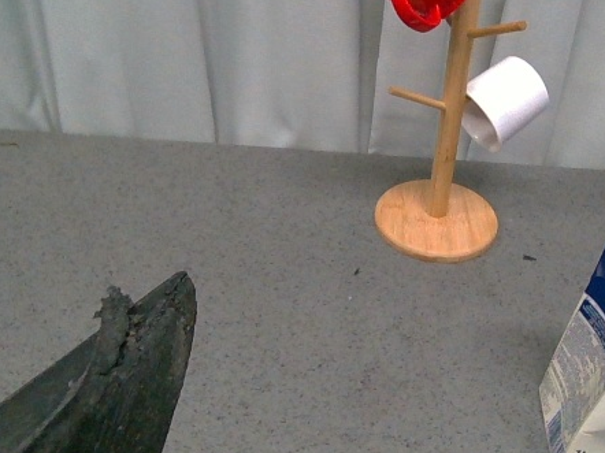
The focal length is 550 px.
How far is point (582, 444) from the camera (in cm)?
33.8
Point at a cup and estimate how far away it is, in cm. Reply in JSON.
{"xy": [508, 95], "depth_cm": 50.2}
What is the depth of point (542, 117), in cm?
66.8
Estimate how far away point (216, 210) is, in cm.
58.9
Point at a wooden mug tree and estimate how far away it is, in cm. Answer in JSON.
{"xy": [434, 219], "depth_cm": 57.6}
